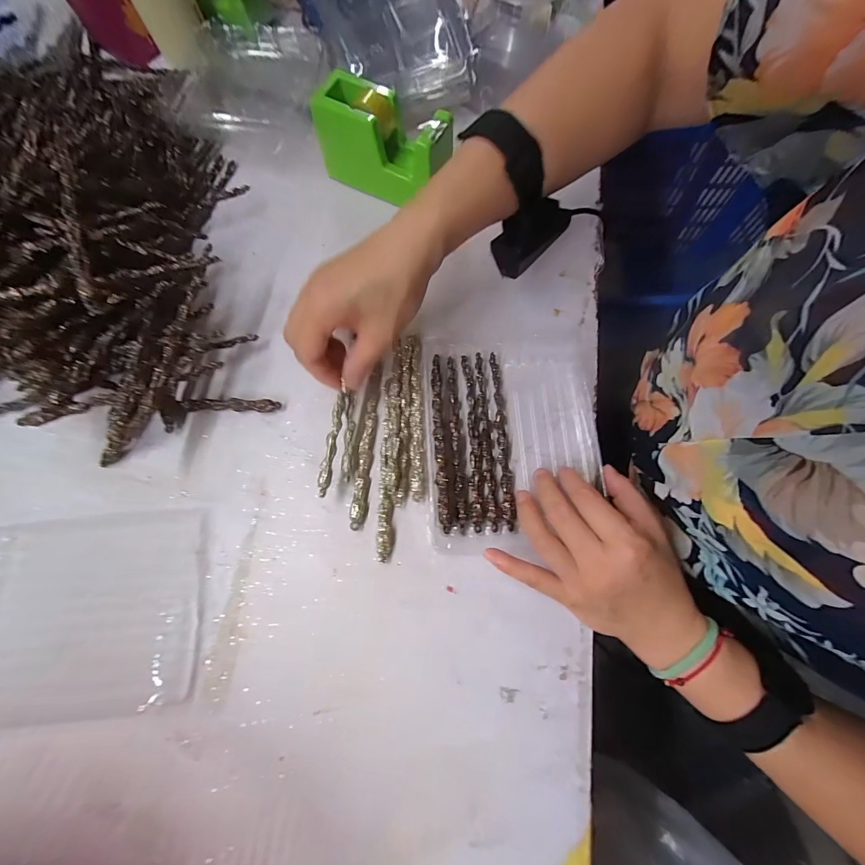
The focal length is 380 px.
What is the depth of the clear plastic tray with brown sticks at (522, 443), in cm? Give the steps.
Edge pixels: (477, 350), (477, 552)
Real size ~ 17.2 cm
Size in the image = 552 - 350 = 202 px
Depth = focal length * real size / size in the image = 380 * 17.2 / 202 = 32.4 cm
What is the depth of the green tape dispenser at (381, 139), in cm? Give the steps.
Edge pixels: (310, 102), (450, 157)
Real size ~ 14.9 cm
Size in the image = sqrt((450 - 310)**2 + (157 - 102)**2) = 150 px
Depth = focal length * real size / size in the image = 380 * 14.9 / 150 = 37.7 cm
